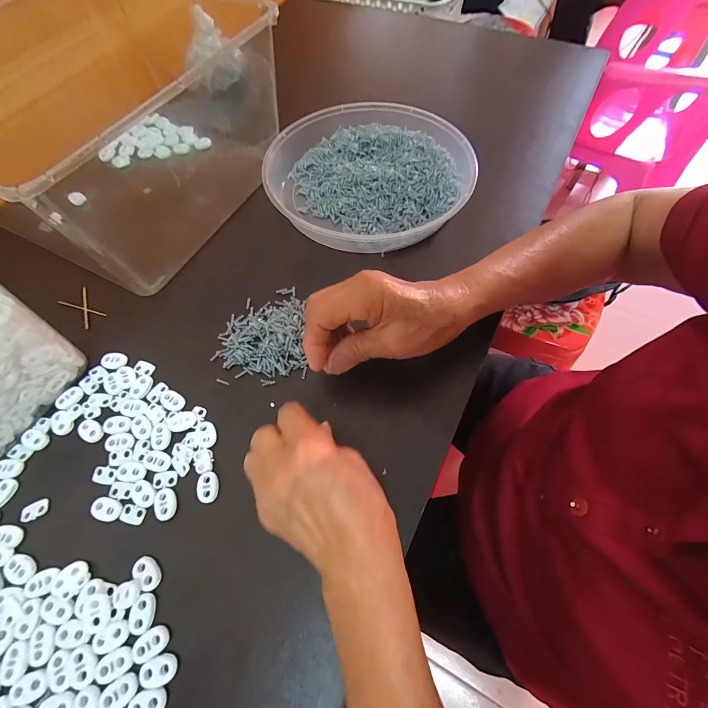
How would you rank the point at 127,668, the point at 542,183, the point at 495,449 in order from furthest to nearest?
the point at 542,183, the point at 495,449, the point at 127,668

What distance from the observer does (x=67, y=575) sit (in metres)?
0.235

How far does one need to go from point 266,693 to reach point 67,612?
0.145 meters

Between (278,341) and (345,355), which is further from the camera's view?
(278,341)

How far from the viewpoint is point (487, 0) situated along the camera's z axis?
30.92 inches

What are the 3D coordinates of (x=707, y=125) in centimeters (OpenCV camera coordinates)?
(94.5, -61.1, 89.8)

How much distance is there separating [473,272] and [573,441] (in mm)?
148

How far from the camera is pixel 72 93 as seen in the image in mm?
481

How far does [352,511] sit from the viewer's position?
19.1 cm

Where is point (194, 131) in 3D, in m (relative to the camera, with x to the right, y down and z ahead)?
(-0.225, -0.314, 0.474)

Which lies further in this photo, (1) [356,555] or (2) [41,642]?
(2) [41,642]

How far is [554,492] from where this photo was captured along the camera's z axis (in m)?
0.252

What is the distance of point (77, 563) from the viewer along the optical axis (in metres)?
0.240

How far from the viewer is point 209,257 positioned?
37.0 cm

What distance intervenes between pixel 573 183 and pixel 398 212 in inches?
59.89

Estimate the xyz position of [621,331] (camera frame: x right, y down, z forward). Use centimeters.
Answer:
(71.9, -6.1, 90.2)

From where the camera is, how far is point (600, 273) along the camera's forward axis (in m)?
0.287

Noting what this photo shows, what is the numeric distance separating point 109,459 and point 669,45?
2.647 m

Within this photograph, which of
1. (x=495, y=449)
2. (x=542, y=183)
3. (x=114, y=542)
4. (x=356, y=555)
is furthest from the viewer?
(x=542, y=183)

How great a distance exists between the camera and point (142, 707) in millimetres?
205

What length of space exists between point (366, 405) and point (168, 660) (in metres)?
0.215

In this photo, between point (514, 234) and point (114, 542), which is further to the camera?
point (514, 234)

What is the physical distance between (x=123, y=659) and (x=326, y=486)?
18.1 cm
